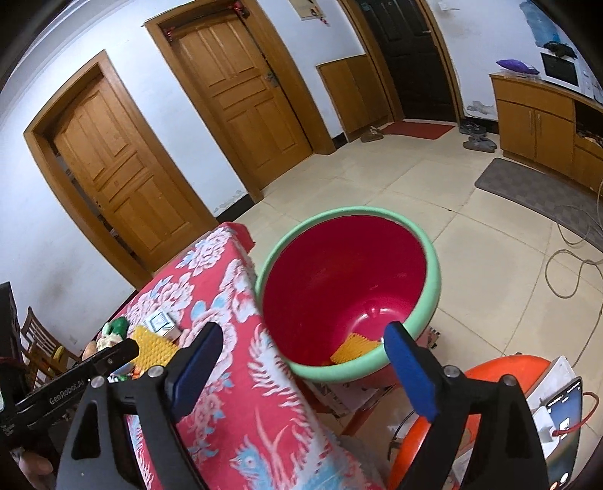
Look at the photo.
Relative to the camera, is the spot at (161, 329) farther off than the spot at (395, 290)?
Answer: Nope
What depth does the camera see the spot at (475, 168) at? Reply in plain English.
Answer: Estimated at 107.2 centimetres.
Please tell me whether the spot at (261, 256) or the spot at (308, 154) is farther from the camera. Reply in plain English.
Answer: The spot at (308, 154), I'd say.
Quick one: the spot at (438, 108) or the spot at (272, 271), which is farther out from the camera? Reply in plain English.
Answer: The spot at (438, 108) is the farther one.
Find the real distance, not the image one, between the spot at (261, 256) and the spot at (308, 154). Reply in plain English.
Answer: About 148.9 centimetres, straight-line.
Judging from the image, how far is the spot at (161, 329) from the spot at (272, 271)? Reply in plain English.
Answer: That's roughly 19.7 centimetres.
